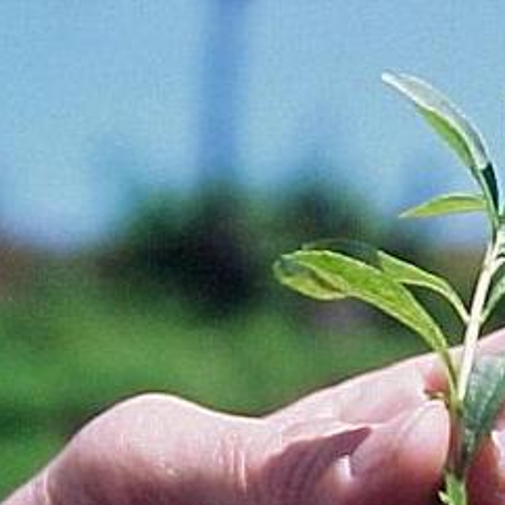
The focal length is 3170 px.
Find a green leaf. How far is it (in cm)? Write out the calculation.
Location: (357, 286)
Opposite edges: (280, 257), (445, 337)
Size in pixels = sqrt((445 - 280)^2 + (337 - 257)^2) = 183 px
Actual size ≈ 3.0 cm
Depth = focal length * actual size / size in pixels = 3170 * 3.0 / 183 = 52.0 cm
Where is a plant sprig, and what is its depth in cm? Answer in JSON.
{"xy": [474, 311], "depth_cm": 51.7}
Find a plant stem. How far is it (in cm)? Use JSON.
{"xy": [455, 424], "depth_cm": 51.9}
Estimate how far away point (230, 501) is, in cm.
56.2
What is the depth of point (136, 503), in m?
0.59
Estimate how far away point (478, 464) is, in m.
0.53
